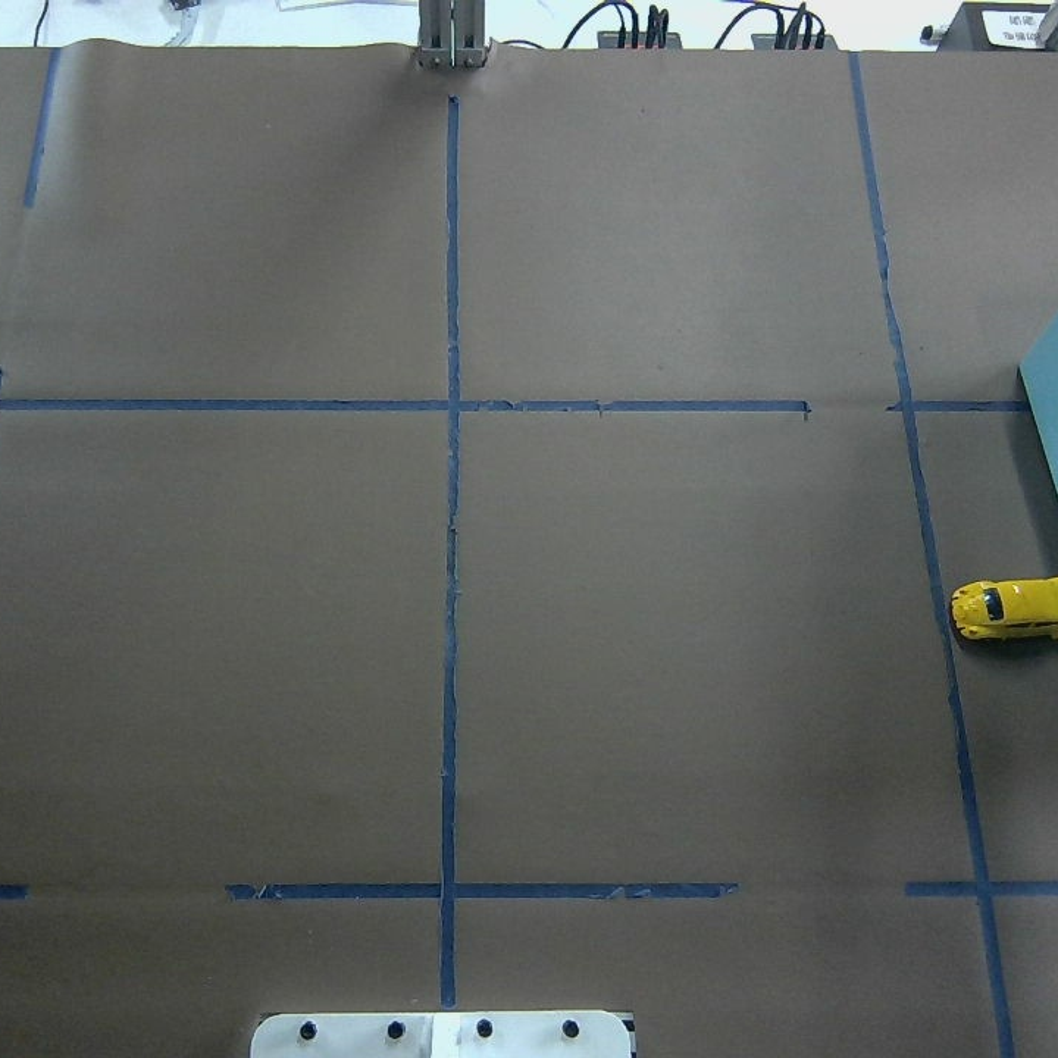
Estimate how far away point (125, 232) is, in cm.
95.8
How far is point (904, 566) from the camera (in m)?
0.85
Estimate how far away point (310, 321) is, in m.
0.93
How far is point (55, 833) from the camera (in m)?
0.77
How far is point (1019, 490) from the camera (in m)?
0.87
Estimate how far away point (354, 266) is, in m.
0.95
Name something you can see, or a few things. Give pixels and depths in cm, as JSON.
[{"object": "yellow beetle toy car", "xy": [1048, 606], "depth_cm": 79.8}, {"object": "aluminium frame post", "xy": [451, 33], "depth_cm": 99.3}]
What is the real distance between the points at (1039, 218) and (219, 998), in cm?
98.4
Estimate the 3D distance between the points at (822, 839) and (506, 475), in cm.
37.9
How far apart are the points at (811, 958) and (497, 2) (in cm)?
104.5
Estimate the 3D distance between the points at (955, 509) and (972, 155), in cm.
37.9
